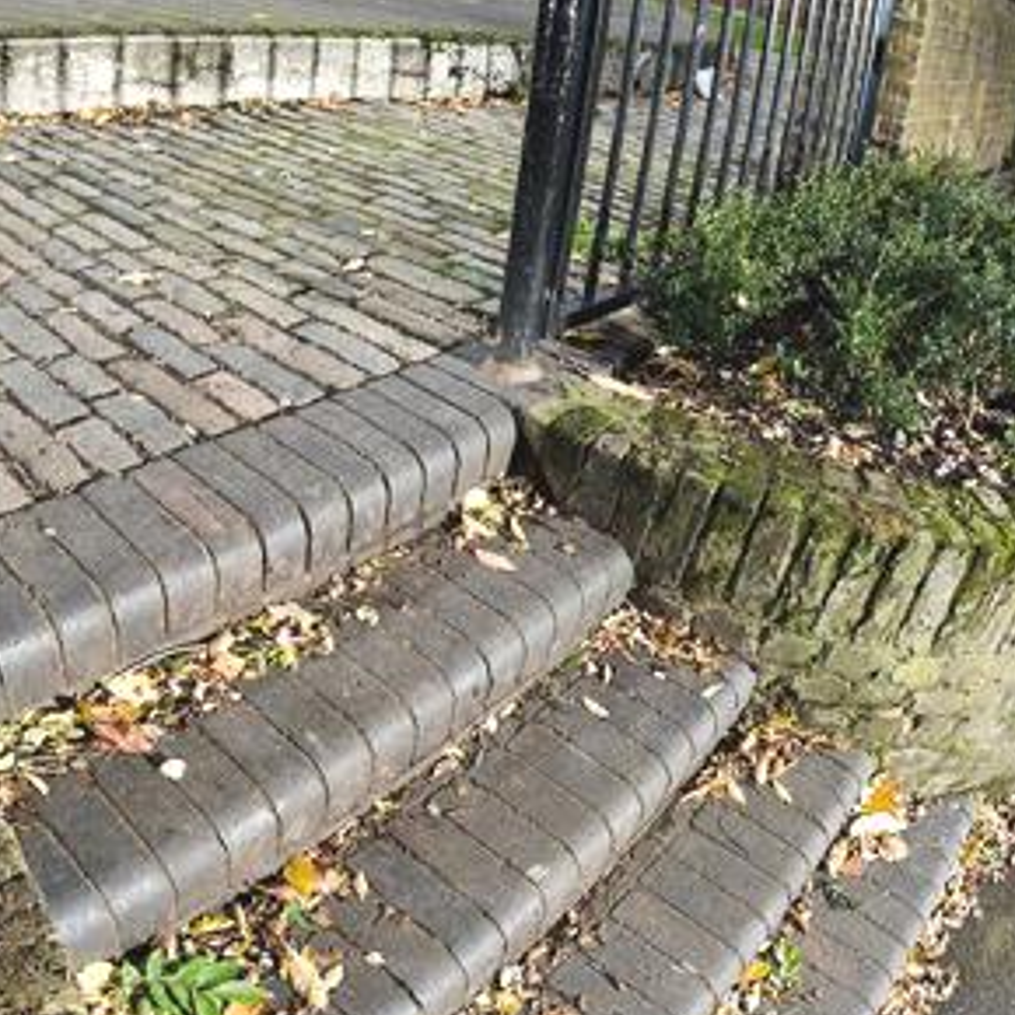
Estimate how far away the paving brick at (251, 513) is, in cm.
281.1
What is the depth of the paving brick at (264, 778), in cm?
242.4
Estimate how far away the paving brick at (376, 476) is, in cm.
309.4
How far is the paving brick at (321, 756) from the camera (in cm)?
252.0
